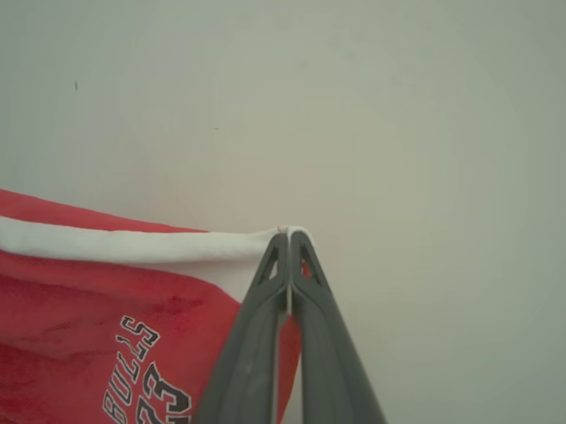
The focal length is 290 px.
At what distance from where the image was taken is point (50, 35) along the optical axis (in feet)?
1.08

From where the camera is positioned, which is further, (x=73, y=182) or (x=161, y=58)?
(x=73, y=182)

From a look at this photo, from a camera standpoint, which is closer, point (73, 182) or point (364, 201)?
point (364, 201)

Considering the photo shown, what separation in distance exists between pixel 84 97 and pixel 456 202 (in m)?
0.39

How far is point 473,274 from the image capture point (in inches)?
9.92

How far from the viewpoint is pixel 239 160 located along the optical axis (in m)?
0.29

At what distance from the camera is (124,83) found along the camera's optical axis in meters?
0.32

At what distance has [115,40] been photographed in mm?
311

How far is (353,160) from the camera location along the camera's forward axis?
0.871ft

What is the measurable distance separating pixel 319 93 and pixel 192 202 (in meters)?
0.17

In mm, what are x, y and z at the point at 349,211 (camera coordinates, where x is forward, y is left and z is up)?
(273, -64, 0)

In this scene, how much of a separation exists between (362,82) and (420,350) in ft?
0.87

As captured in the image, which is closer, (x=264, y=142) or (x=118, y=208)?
(x=264, y=142)

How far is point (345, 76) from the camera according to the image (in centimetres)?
25.8

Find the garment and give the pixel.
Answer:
[42, 295]

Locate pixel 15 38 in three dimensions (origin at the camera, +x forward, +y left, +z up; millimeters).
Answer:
(346, 304, 197)

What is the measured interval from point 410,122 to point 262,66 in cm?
14.2

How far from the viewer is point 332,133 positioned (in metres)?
0.27
